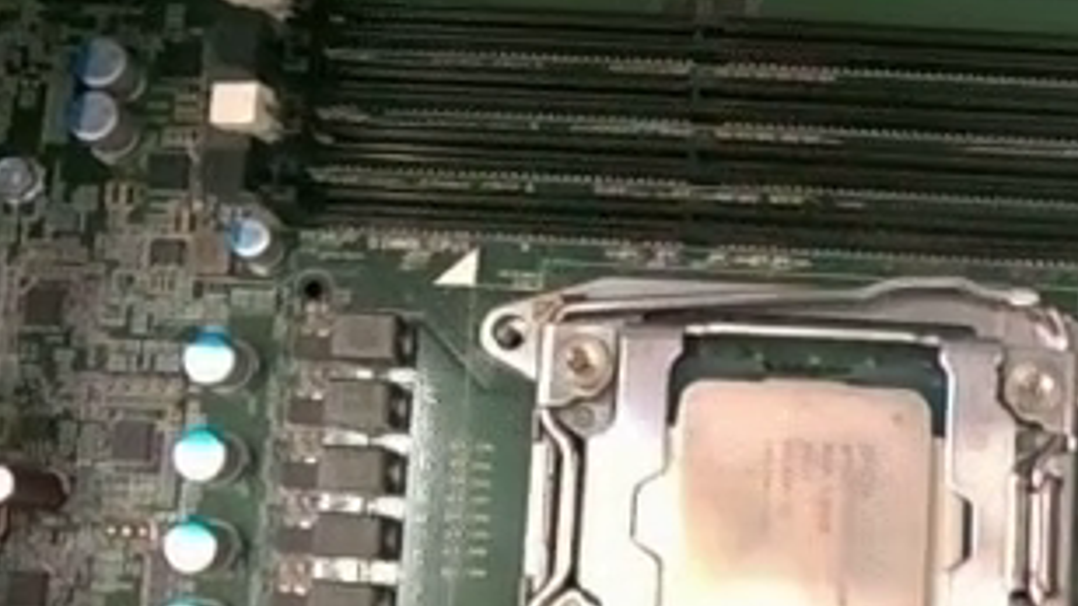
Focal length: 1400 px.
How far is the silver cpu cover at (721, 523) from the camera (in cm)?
21.3
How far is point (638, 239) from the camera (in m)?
0.22
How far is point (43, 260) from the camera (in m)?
0.22
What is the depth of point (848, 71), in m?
0.23
